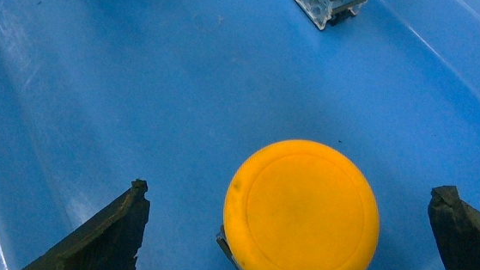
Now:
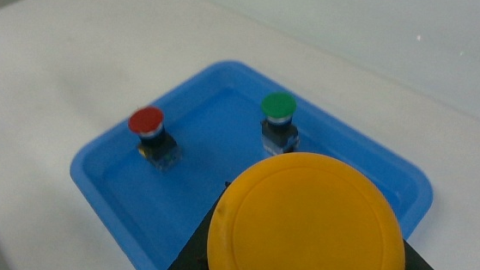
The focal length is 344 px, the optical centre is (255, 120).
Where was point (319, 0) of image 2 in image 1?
out of view
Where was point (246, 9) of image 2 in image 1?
out of view
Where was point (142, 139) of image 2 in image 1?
out of view
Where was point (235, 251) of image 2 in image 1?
moved
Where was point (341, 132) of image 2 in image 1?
[456, 1]
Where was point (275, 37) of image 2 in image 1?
out of view
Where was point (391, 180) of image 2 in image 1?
out of view
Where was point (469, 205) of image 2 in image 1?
out of view
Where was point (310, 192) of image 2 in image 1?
moved
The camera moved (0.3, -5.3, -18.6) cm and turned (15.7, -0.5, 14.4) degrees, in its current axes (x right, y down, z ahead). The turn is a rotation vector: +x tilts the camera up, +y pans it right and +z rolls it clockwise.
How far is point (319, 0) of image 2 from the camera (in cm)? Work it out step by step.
In image 1: out of view, so can't triangulate
Estimated depth ~ 54.4 cm
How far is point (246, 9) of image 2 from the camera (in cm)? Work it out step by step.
In image 1: out of view, so can't triangulate
Estimated depth ~ 65.1 cm
